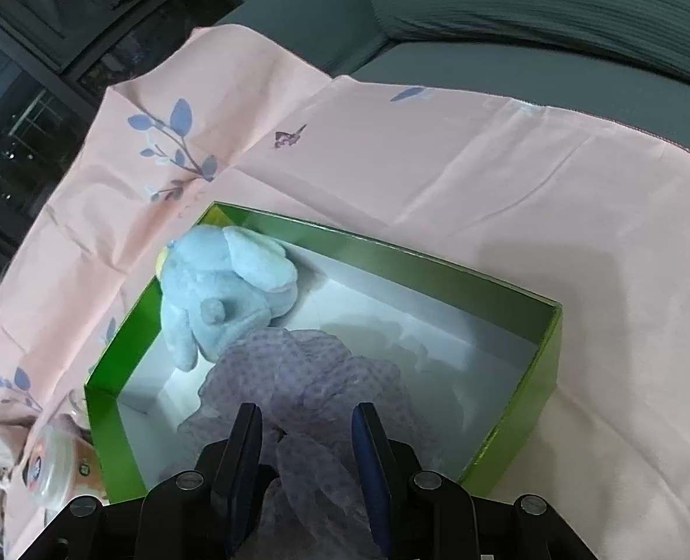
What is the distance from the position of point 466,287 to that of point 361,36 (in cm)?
65.8

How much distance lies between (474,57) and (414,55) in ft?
0.406

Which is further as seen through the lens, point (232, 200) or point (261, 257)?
point (232, 200)

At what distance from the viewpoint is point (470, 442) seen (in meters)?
0.151

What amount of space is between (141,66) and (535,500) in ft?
4.569

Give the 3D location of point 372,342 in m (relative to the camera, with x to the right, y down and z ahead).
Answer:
(0.017, 0.037, 0.214)

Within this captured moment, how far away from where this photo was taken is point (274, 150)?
18.36 inches

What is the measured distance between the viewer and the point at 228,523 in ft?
0.198

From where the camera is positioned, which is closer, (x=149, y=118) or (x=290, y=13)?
(x=149, y=118)

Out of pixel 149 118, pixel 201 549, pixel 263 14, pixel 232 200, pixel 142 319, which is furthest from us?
pixel 263 14

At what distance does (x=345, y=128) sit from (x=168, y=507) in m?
0.422

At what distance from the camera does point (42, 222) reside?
18.77 inches

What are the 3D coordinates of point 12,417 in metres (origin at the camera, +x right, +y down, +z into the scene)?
(-0.678, 0.262, 0.462)

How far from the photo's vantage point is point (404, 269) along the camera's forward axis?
0.165 metres

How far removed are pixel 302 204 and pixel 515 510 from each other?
1.047 feet

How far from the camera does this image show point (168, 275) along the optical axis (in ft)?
0.768

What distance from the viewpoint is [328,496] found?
0.291 ft

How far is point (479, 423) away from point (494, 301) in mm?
65

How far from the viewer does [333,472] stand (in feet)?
0.310

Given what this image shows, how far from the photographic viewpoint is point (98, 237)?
0.503 metres

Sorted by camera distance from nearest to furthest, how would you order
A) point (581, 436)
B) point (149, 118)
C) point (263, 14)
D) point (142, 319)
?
1. point (581, 436)
2. point (142, 319)
3. point (149, 118)
4. point (263, 14)

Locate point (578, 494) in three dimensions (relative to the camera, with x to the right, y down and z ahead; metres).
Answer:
(0.106, 0.088, 0.113)

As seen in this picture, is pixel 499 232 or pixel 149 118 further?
pixel 149 118
